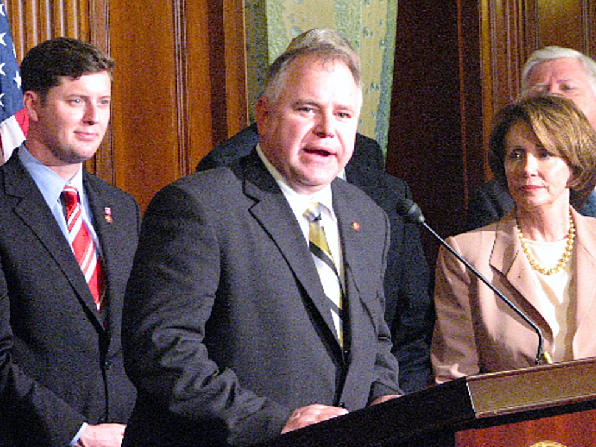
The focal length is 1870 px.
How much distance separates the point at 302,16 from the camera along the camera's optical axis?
768 cm

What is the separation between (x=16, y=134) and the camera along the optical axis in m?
6.01

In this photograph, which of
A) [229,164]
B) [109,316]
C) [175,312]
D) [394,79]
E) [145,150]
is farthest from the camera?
[394,79]

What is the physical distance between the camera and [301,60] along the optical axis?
404 cm

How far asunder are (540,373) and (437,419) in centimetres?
24

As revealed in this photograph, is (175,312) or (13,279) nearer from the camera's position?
(175,312)

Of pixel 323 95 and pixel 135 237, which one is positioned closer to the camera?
pixel 323 95

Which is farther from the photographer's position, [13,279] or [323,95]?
[13,279]

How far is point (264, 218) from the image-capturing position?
391cm

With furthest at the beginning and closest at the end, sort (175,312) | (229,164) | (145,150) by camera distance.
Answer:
(145,150) > (229,164) > (175,312)

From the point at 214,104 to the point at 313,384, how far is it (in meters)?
3.87

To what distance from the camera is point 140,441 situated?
369cm

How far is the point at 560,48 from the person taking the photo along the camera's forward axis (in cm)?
737

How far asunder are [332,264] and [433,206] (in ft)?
14.9

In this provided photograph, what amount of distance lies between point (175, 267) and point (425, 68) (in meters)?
5.24

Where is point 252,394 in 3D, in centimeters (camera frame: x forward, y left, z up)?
(352, 9, -32)

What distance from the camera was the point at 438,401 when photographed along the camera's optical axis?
2814 millimetres

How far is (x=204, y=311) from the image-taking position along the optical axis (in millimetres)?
3592

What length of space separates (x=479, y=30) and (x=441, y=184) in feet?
2.41

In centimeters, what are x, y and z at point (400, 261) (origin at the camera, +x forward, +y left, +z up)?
(620, -34, -13)

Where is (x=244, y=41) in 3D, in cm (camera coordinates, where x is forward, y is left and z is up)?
(752, 22, 74)

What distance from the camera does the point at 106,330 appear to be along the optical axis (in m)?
5.08

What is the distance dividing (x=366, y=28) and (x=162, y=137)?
127 cm
